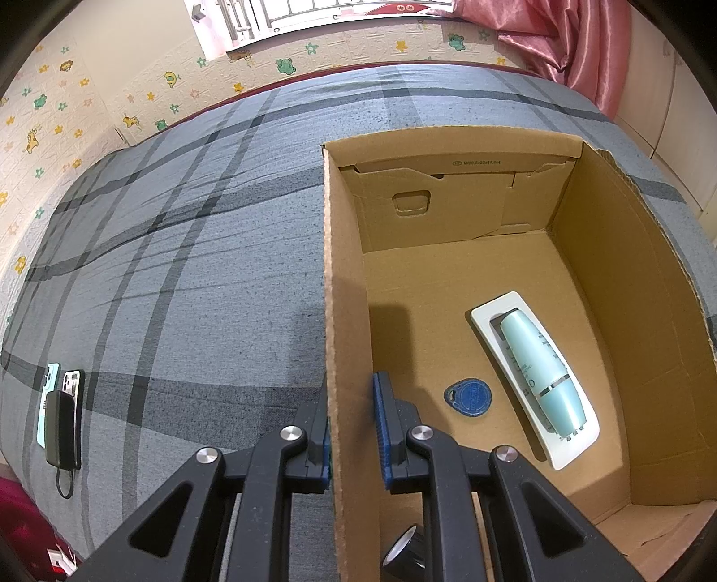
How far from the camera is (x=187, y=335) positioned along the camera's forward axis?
0.788 ft

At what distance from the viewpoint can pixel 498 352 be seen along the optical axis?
6.65 inches

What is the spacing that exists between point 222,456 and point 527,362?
0.160 metres

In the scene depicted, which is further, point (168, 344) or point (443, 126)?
point (168, 344)

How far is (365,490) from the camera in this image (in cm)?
9.1

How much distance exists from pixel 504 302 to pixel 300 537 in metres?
0.228

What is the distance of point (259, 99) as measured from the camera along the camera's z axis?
21.64 inches

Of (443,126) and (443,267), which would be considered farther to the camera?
(443,267)

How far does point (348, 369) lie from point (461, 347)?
12.3cm

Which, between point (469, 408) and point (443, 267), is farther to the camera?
point (443, 267)

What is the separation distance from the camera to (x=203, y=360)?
8.80 inches

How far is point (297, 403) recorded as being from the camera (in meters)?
0.194

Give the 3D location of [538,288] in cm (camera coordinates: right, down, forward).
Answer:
(16.1, -1.9, 20.1)

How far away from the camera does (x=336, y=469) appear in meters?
0.073

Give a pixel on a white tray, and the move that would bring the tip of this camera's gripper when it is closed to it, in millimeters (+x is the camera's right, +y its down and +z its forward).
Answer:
[484, 313], offset (97, -32, 57)

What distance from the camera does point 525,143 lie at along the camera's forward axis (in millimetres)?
147

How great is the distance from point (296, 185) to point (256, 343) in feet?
0.715

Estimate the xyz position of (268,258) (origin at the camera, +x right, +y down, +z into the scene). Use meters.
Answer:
(-0.088, -0.053, 0.272)
